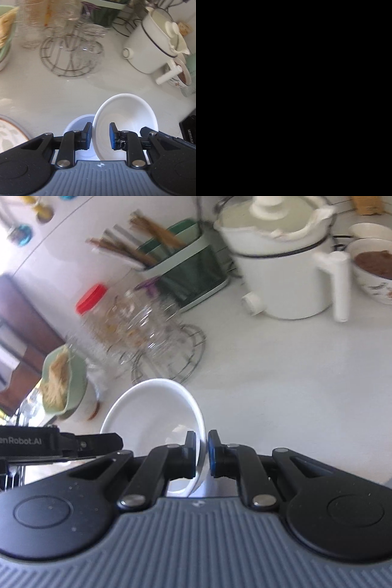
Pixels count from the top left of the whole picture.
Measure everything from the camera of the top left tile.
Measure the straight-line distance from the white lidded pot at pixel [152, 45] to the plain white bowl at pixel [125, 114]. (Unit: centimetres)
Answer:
Roughly 25.7 centimetres.
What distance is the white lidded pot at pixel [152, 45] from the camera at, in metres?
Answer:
Approximately 0.331 metres.
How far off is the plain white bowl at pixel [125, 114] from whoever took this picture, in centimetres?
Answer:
About 19.6 centimetres.
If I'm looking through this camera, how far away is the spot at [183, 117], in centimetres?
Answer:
Roughly 47.3 centimetres from the viewpoint.
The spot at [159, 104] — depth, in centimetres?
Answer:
43.1 centimetres or so.
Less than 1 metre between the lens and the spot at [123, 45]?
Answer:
Yes.
